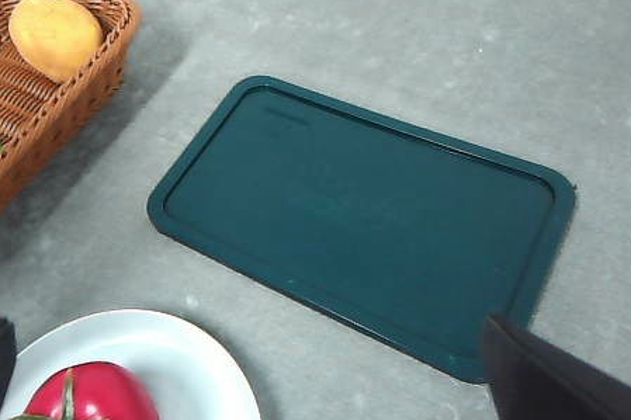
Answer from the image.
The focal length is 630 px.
Q: how long the tray near (409, 232) in real life
A: around 26.8 cm
